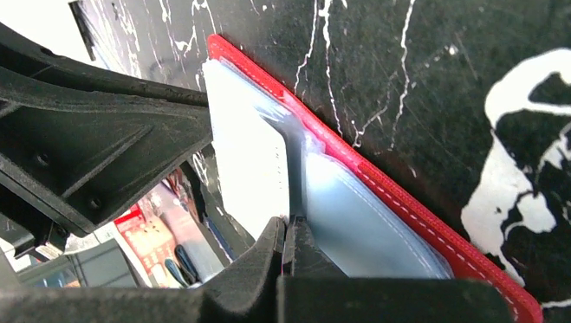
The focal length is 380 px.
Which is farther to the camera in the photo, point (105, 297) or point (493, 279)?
point (493, 279)

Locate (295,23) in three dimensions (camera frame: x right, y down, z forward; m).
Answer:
(0.003, -0.042, 0.116)

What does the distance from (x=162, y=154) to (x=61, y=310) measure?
0.518ft

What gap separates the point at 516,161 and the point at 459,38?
0.086 ft

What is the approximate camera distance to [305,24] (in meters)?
0.11

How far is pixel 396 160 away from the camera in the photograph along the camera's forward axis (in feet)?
0.33

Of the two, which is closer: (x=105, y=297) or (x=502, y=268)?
(x=105, y=297)

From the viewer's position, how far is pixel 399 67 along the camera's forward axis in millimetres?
87

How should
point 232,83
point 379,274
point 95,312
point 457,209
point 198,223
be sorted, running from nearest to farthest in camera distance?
point 95,312 < point 457,209 < point 379,274 < point 232,83 < point 198,223

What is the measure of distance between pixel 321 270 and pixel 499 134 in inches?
1.89

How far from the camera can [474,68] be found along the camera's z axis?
71 mm

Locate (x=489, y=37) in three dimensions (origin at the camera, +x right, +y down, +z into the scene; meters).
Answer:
(0.037, -0.022, 0.066)

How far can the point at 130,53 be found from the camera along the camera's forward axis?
36.7 centimetres

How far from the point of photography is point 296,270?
0.09 metres

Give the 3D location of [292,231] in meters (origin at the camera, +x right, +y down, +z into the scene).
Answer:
(0.002, 0.023, 0.122)

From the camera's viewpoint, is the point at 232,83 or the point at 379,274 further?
the point at 232,83

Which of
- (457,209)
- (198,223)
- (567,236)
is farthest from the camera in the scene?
(198,223)

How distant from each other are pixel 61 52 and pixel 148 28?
16.88 inches

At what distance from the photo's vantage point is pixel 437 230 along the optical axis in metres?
0.09

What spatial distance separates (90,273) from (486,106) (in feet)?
9.04

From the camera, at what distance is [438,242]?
0.09m

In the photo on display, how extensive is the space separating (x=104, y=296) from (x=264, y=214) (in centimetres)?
13.2

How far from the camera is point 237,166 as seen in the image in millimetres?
170
